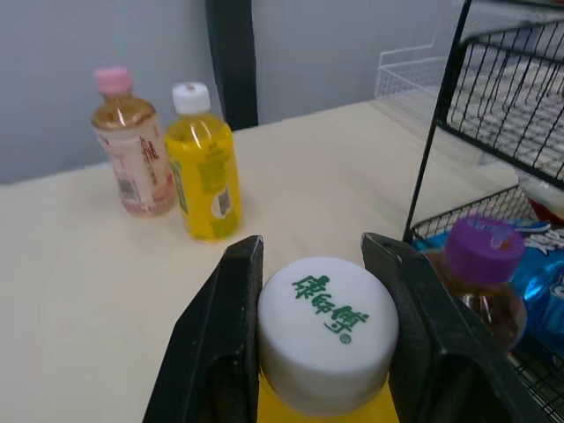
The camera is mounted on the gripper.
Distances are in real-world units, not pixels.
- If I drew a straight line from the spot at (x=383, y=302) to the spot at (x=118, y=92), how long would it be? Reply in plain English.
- Somewhere around 33.4 centimetres.
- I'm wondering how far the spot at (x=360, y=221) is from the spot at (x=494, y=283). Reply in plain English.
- Estimated: 24.4 centimetres.
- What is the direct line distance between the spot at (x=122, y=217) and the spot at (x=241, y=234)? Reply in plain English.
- Approximately 14.3 centimetres.
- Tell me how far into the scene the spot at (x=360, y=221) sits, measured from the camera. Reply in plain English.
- About 39.2 centimetres.
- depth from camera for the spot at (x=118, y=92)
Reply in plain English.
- 32.5 centimetres from the camera.
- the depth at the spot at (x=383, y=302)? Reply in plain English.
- 7.5 centimetres or so.
